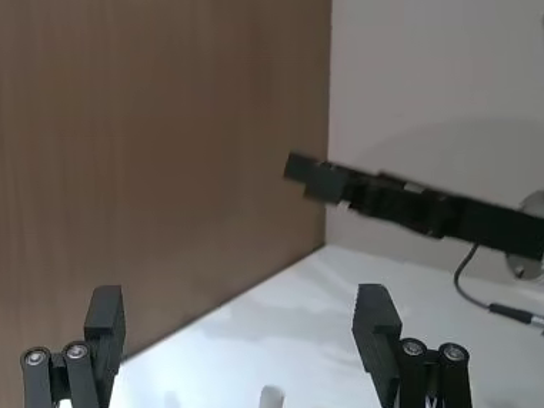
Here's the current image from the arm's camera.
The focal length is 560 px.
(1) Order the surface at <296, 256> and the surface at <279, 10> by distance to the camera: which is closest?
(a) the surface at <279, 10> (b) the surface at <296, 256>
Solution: a
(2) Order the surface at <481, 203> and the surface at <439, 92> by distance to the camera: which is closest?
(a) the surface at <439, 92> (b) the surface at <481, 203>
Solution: b
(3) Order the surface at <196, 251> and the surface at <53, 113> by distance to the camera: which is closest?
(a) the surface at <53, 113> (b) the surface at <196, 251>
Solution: a
